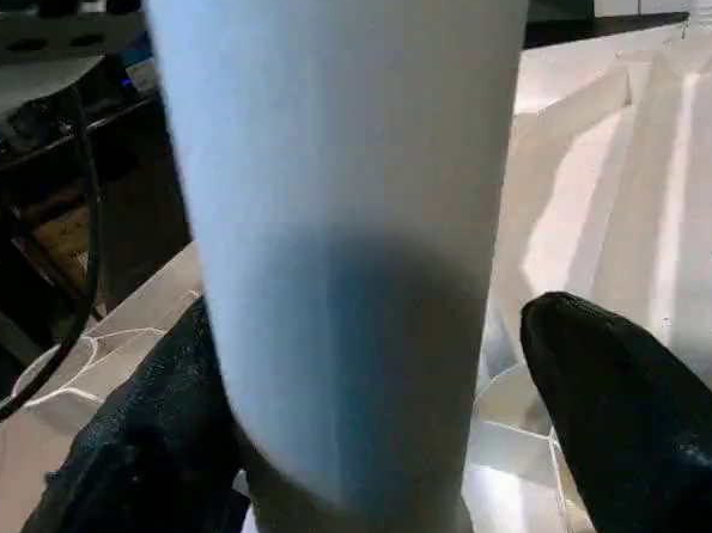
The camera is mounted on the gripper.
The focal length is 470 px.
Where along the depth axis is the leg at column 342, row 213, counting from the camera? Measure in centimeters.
5.0 cm
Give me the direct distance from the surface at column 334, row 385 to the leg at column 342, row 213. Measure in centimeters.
2.4 cm
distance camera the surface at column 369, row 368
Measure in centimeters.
6.1 cm
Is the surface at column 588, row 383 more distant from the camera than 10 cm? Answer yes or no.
no
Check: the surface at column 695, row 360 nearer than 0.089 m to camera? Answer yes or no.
no
